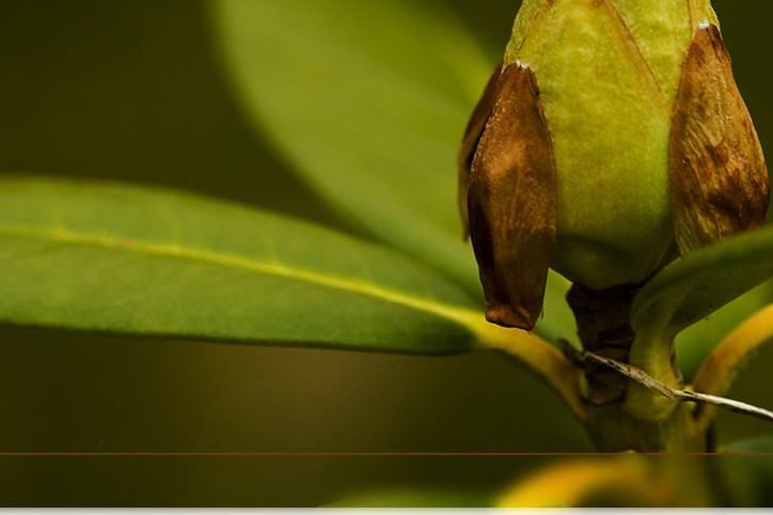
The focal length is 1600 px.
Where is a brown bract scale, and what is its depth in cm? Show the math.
Location: (513, 201)
Edges: (513, 64), (513, 325)
Span in pixels = 325 - 64 = 261 px
True span: about 1.6 cm
Distance = focal length * true span / span in pixels = 1600 * 1.6 / 261 = 9.8 cm
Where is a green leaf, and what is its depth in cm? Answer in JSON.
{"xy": [207, 274], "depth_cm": 11.8}
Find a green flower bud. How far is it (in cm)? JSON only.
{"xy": [608, 108], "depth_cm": 9.7}
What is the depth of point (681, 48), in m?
0.098
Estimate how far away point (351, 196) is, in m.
0.134
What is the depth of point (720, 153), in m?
0.098
